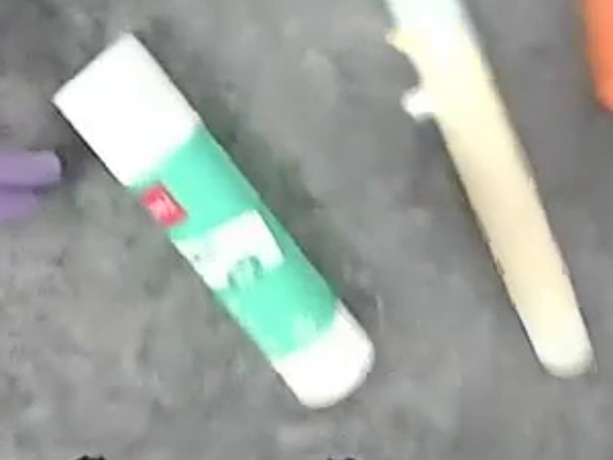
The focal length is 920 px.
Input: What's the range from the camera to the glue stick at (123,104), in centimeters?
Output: 17.4 centimeters.
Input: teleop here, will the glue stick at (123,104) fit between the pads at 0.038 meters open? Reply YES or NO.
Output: YES.
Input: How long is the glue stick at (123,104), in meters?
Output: 0.085 meters.
